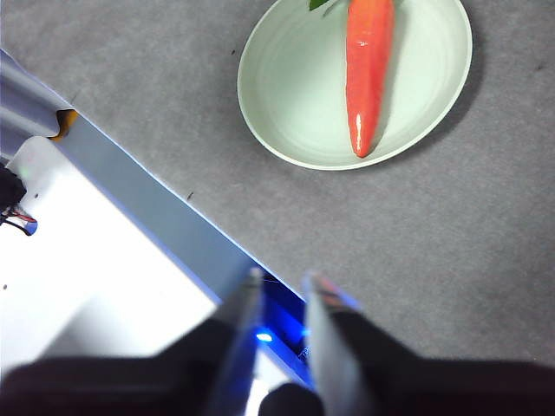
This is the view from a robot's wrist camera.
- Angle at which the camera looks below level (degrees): 64 degrees
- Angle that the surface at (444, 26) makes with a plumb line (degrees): 48 degrees
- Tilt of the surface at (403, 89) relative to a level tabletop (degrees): 4 degrees
